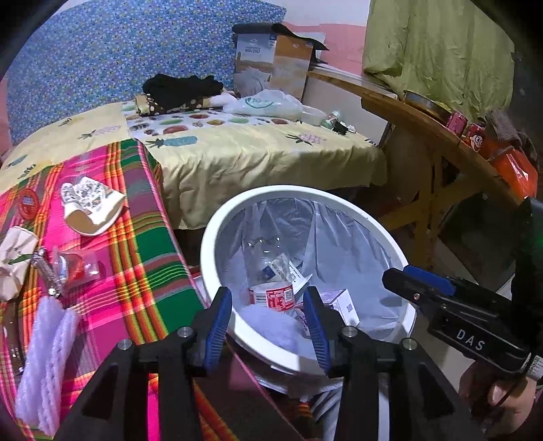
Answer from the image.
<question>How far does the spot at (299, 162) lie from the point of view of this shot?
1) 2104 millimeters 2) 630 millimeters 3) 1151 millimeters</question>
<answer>2) 630 millimeters</answer>
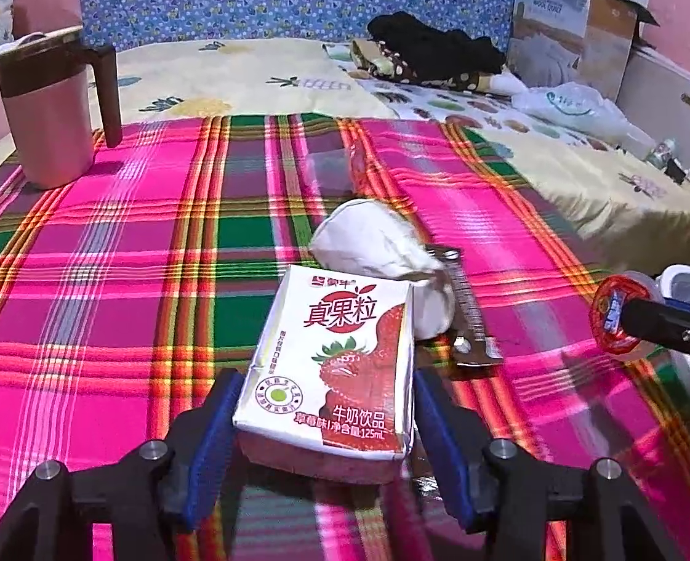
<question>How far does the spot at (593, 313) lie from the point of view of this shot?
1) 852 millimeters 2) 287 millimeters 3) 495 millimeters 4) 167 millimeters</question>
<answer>4) 167 millimeters</answer>
